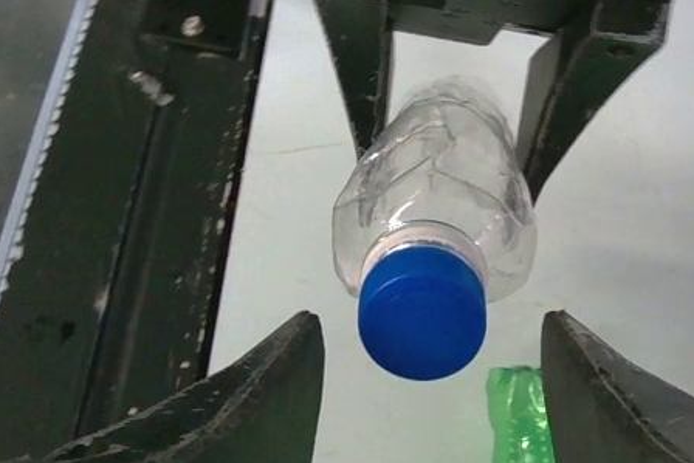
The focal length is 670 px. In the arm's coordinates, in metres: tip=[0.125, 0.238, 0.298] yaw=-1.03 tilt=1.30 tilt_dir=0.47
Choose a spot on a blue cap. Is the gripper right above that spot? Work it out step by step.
Blue cap: at (420, 291)
Going straight down, the gripper lands at: (430, 325)
Offset right in the picture ≈ -0.004 m
Offset up in the picture ≈ 0.005 m
Picture right, in the arm's axes = (cos(yaw), sin(yaw)) = (cos(-1.03), sin(-1.03)) = (0.515, -0.857)
Picture up, in the arm's axes = (-sin(yaw), cos(yaw)) = (0.857, 0.515)
Move = offset right · picture right + offset up · picture up = -0.004 · (0.515, -0.857) + 0.005 · (0.857, 0.515) = (0.002, 0.006) m
Goal = tip + move = (0.125, 0.238) + (0.002, 0.006) = (0.127, 0.244) m
Length of the move = √(0.002² + 0.006²) = 0.006 m
Lined up (within 0.02 m)? 0.006 < 0.02, so yes
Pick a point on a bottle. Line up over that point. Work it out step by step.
Bottle: at (434, 225)
Going straight down, the gripper lands at: (430, 325)
Offset right in the picture ≈ 0.004 m
Offset up in the picture ≈ 0.029 m
Picture right, in the arm's axes = (cos(yaw), sin(yaw)) = (cos(-1.03), sin(-1.03)) = (0.515, -0.857)
Picture up, in the arm's axes = (-sin(yaw), cos(yaw)) = (0.857, 0.515)
Move = offset right · picture right + offset up · picture up = 0.004 · (0.515, -0.857) + 0.029 · (0.857, 0.515) = (0.027, 0.012) m
Goal = tip + move = (0.125, 0.238) + (0.027, 0.012) = (0.152, 0.250) m
Length of the move = √(0.027² + 0.012²) = 0.030 m
Lined up to begin with (within 0.02 m)? 0.030 ≥ 0.02, so no
